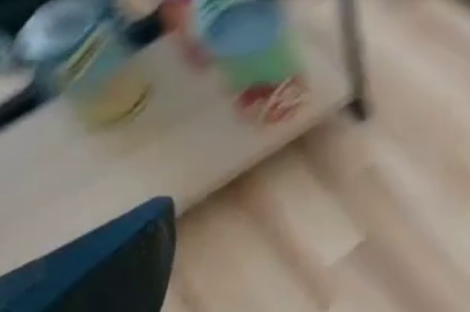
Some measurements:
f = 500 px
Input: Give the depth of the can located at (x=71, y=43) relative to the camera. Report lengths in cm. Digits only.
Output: 38.6
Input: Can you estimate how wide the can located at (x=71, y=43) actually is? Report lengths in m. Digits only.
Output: 0.074
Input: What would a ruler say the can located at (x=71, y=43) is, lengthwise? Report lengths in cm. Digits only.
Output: 11.8
